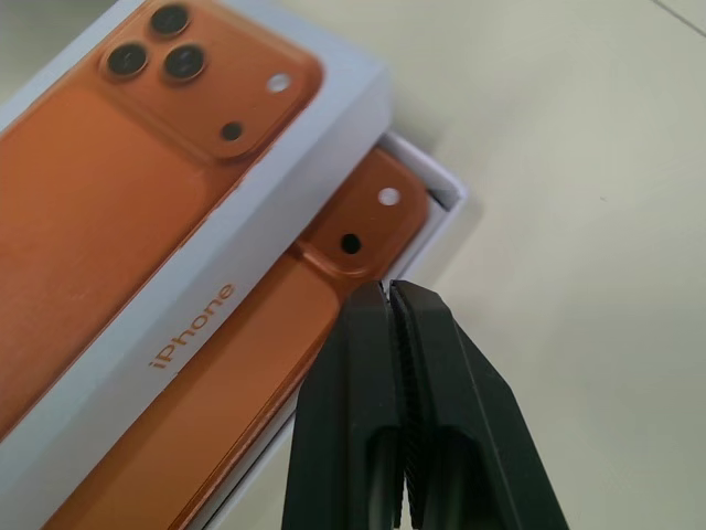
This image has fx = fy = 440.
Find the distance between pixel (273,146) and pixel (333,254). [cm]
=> 3.6 centimeters
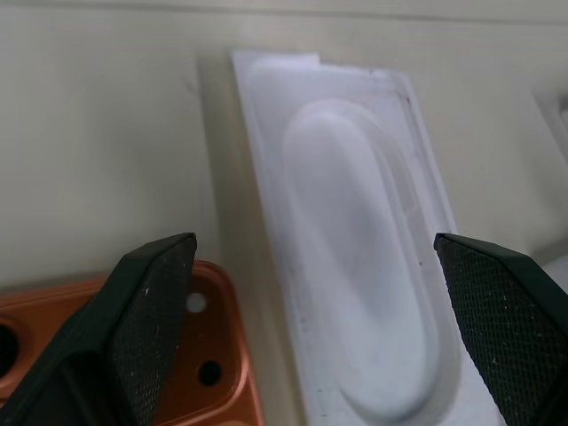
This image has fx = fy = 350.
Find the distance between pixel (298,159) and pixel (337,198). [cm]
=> 2.4 centimeters
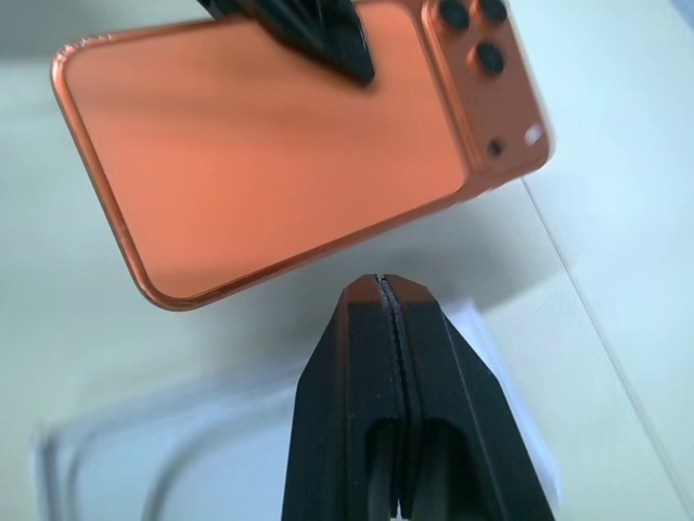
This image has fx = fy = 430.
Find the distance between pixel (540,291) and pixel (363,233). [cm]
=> 16.8 centimeters
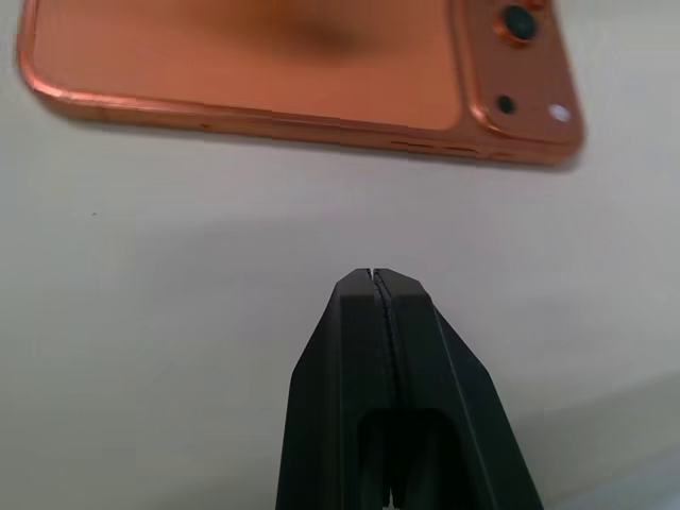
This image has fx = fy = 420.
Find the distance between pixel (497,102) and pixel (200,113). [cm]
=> 10.6 centimeters
